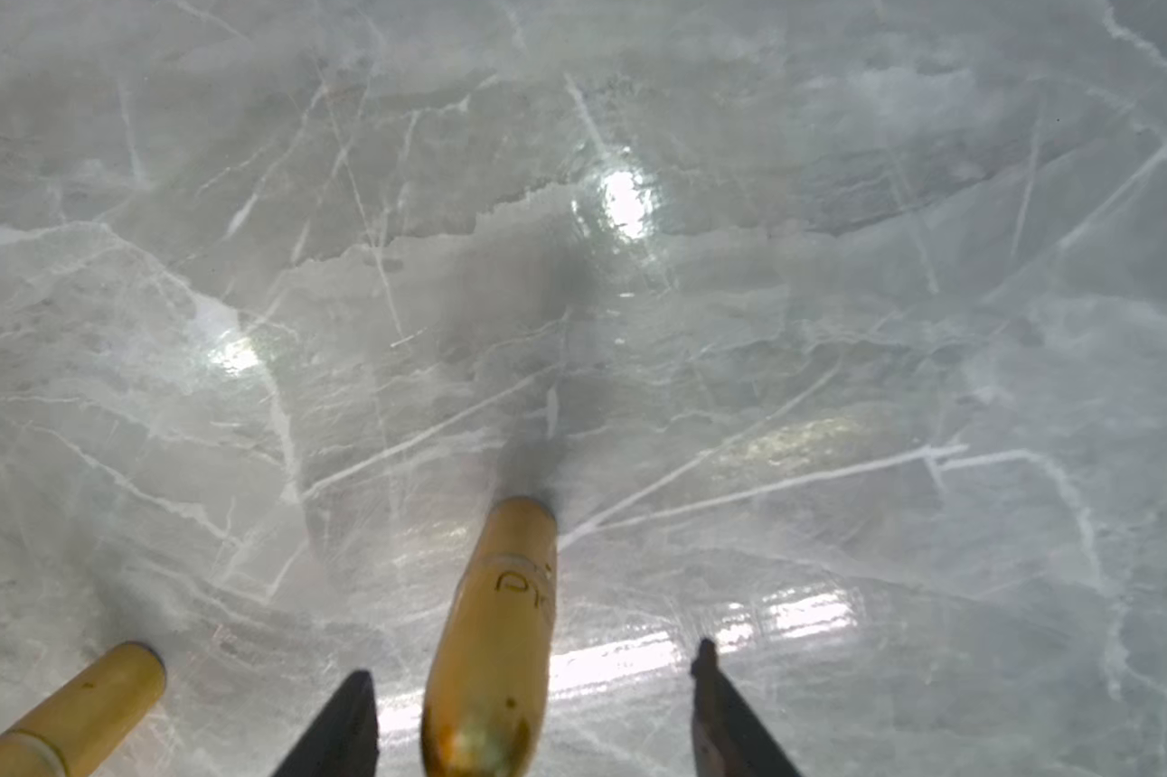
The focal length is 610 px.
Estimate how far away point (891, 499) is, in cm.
14.2
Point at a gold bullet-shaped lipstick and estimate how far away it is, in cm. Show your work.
Position in the image: (485, 695)
Edge pixels: (439, 643), (549, 670)
Size in pixels = sqrt((549 - 439)^2 + (670 - 643)^2) = 113 px
Actual size: about 1.7 cm
Distance = focal length * actual size / size in pixels = 610 * 1.7 / 113 = 9.2 cm
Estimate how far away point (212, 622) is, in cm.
15.9
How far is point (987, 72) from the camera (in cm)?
13.0
